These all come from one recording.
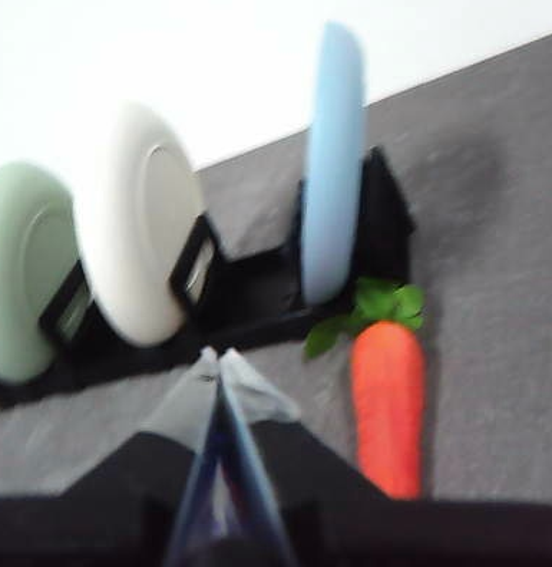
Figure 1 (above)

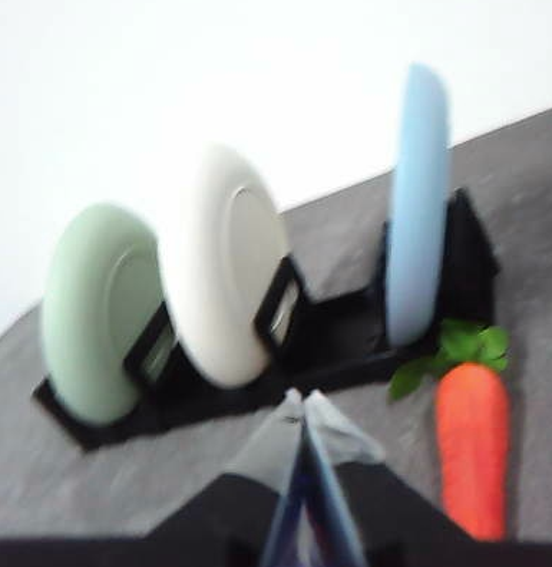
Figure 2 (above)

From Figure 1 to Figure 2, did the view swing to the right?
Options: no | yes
no
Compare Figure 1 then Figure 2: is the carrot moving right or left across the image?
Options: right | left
right
